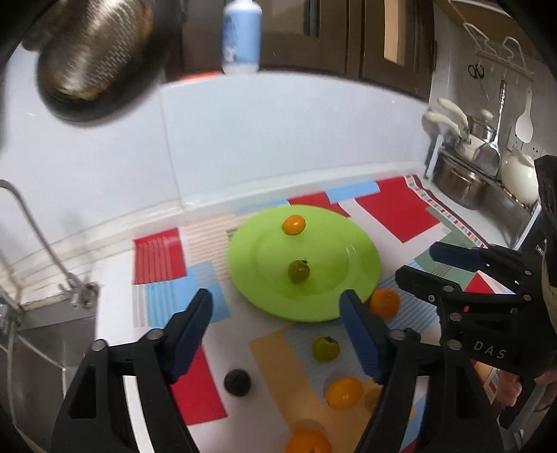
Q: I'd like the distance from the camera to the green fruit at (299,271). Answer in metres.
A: About 0.269 metres.
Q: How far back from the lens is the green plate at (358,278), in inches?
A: It's roughly 10.6 inches from the lens.
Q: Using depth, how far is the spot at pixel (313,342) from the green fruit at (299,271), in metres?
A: Roughly 0.092 metres in a straight line.
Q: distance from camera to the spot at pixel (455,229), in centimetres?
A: I'd estimate 37.5 centimetres.
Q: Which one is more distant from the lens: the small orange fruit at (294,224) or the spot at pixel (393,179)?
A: The spot at pixel (393,179) is further away.
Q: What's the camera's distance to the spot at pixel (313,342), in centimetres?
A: Looks like 21.7 centimetres.
